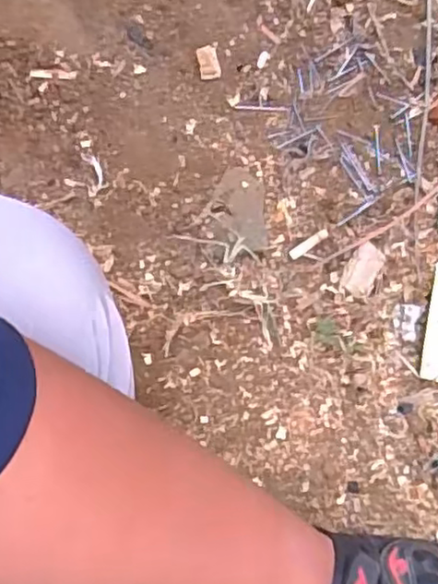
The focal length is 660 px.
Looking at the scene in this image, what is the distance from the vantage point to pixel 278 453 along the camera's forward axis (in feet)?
1.529

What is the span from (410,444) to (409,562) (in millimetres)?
92

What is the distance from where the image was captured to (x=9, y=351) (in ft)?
0.766

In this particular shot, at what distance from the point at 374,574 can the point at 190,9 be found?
1.376 ft

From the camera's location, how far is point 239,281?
481mm

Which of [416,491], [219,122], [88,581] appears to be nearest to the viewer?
[88,581]

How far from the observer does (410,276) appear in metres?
0.495

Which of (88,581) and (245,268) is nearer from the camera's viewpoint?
(88,581)

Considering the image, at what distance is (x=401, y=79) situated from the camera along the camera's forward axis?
52.6cm

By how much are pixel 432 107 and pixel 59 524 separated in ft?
1.385

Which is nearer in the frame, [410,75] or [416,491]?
[416,491]

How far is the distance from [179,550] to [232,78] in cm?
35.7

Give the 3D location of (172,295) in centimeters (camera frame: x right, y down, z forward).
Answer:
(-3.2, 0.3, 47.6)

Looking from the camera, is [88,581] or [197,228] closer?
[88,581]

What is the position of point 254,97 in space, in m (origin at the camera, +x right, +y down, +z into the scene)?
(0.029, -0.149, 0.512)

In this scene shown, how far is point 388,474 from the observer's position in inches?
18.40

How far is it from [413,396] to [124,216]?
0.250m

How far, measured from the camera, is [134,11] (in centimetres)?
51.4

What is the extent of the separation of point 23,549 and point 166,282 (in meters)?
0.246

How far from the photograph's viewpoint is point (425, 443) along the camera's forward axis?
0.460m

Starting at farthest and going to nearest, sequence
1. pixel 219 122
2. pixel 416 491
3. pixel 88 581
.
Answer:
pixel 219 122 → pixel 416 491 → pixel 88 581

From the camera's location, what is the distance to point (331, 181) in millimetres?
510

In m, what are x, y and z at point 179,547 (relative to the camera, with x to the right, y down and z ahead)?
(-0.017, 0.111, 0.285)
